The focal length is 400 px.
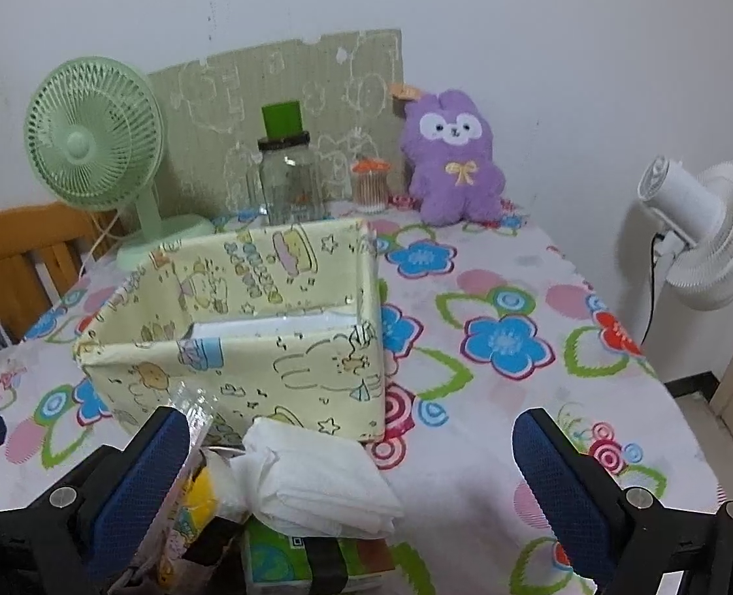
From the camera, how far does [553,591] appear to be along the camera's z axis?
151 mm

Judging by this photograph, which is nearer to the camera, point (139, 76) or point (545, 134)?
point (139, 76)

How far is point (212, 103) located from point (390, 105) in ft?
0.951

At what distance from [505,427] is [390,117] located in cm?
51.1

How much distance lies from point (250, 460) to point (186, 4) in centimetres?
66.3

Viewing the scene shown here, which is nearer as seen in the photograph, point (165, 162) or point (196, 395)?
point (196, 395)

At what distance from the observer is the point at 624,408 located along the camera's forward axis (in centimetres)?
24.5

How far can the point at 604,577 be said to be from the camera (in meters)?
0.056

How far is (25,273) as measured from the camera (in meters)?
0.677

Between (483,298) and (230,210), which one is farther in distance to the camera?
(230,210)

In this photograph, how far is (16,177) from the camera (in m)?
0.577

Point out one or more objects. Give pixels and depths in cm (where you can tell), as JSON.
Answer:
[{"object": "yellow fabric box", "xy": [249, 335]}, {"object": "white cloth", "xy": [321, 488], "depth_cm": 16.6}]

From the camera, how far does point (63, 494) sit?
59 mm

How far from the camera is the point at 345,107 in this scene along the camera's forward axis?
585mm

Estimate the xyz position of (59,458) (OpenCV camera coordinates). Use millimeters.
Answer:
(-251, 134, 240)

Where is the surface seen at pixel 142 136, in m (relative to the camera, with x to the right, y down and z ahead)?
(-0.269, -0.197, 0.403)

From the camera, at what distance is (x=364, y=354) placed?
0.678ft

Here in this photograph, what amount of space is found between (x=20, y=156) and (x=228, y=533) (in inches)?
33.77
